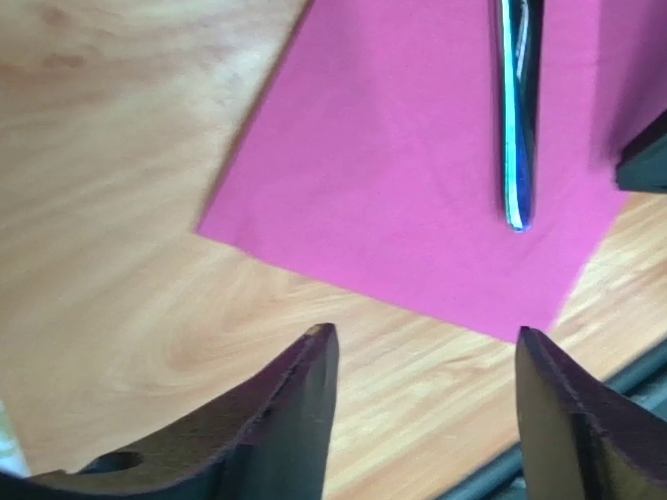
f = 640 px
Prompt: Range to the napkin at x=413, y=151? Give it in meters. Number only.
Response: 0.243

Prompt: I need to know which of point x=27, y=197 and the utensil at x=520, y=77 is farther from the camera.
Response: utensil at x=520, y=77

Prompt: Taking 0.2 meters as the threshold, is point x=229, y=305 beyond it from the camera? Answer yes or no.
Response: yes

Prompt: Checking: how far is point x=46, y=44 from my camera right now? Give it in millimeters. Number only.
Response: 178

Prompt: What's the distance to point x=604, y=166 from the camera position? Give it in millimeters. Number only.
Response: 298

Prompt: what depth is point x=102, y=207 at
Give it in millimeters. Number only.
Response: 202

